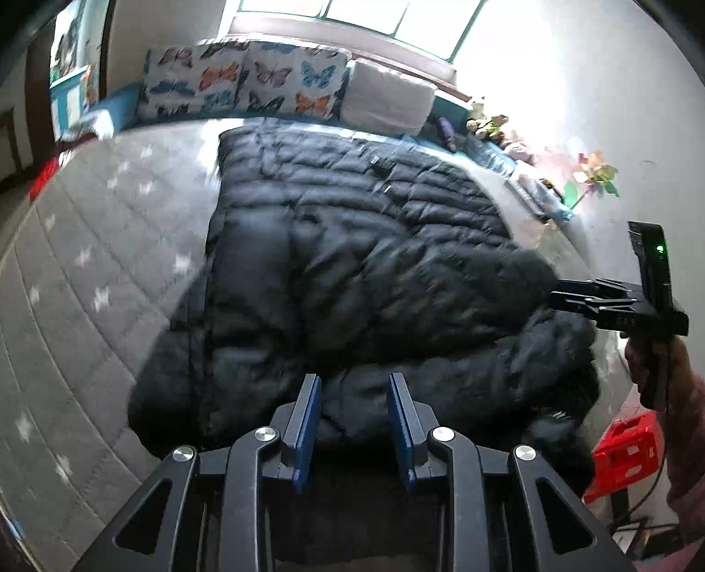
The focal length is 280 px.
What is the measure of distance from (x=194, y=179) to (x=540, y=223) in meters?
0.836

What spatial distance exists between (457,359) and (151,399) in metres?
0.214

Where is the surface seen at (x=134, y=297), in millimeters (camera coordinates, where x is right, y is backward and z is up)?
(-205, -203, -6)

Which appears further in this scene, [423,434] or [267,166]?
[267,166]

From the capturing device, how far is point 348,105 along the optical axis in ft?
5.718

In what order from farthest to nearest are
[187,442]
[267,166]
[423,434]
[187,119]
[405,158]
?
1. [187,119]
2. [405,158]
3. [267,166]
4. [187,442]
5. [423,434]

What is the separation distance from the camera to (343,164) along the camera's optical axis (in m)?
0.377

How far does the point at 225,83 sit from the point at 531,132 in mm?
2413

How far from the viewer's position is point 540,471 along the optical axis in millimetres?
50

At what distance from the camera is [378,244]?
0.230 m

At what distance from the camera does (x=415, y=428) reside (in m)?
0.078

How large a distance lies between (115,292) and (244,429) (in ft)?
0.646

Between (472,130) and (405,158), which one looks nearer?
(405,158)

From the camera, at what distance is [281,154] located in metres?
0.341

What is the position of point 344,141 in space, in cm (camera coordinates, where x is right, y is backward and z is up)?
(-1.5, -43.8, 25.3)

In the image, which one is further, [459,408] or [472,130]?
[472,130]

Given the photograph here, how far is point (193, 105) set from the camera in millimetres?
1266

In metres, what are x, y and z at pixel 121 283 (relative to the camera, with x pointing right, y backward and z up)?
(-0.228, -0.205, 0.007)

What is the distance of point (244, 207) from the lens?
0.843 ft

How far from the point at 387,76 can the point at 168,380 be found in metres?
2.233

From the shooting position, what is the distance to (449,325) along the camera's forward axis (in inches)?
8.09

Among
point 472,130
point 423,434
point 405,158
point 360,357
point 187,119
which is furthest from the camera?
point 472,130

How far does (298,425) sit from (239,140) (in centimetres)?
40.0
